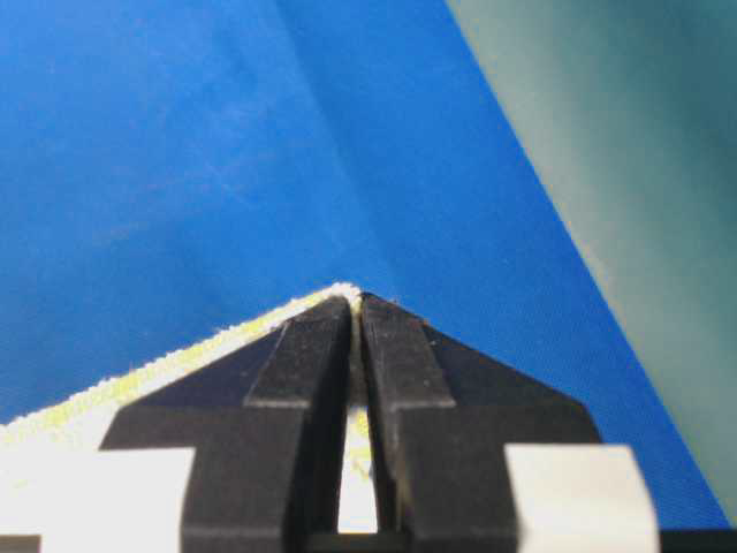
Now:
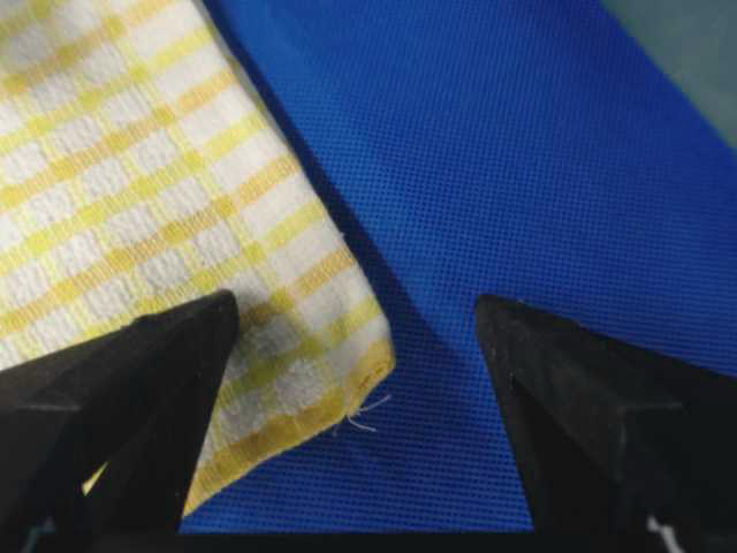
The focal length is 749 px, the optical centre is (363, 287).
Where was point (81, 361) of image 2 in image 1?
on the gripper
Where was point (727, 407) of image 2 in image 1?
on the gripper
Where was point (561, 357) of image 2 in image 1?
on the gripper
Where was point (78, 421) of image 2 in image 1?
on the gripper
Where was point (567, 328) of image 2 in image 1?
on the gripper
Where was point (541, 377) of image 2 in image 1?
on the gripper
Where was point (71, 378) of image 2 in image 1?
on the gripper
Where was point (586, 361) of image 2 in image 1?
on the gripper
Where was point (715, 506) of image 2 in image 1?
on the gripper
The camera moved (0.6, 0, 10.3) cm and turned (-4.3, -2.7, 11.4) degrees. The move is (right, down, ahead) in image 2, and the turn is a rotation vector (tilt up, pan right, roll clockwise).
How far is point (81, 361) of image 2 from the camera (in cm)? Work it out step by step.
Match in image 1: it moves with the camera, so can't triangulate
Depth by eye ≈ 10.4 cm
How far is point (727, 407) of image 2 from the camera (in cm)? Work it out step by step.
Match in image 1: it moves with the camera, so can't triangulate
Depth by eye ≈ 8.9 cm
